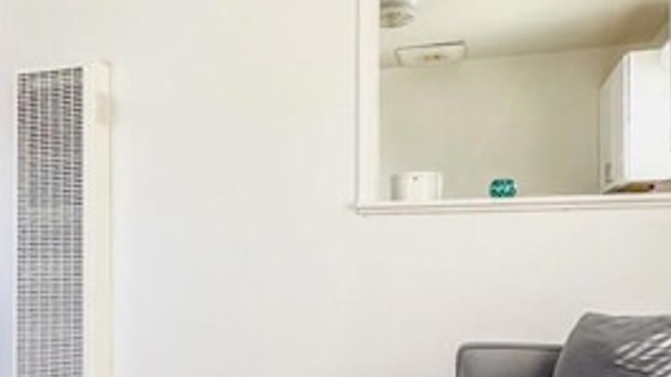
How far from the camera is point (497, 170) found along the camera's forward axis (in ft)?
18.2

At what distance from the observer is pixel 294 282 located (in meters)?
2.82

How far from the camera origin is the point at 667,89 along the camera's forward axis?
4265 millimetres

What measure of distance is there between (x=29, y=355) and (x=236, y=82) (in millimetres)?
1447

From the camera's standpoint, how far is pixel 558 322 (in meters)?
2.63

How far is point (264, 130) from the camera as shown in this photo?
9.52 feet

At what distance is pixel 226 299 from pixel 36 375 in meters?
0.89

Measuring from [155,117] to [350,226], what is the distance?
95 centimetres

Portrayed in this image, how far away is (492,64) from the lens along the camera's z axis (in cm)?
565

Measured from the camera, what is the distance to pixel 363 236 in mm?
2787

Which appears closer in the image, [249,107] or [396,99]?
[249,107]

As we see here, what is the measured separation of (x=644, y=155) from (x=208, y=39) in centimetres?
249

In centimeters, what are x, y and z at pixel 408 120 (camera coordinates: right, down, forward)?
(51, -49, 571)

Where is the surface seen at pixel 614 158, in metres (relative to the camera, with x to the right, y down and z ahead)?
(1.57, -0.15, 4.58)

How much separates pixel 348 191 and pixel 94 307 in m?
1.13

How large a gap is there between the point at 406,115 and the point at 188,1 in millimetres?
2923

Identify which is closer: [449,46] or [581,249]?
[581,249]

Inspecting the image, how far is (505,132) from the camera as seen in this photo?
18.3ft

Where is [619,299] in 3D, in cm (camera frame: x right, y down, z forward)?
(93, 39, 261)

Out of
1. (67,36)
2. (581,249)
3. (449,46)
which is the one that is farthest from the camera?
(449,46)

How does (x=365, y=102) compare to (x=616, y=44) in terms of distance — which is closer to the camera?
(x=365, y=102)

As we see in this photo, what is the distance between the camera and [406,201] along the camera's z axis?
2831 millimetres

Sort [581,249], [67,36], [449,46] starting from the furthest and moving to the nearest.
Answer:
[449,46] → [67,36] → [581,249]
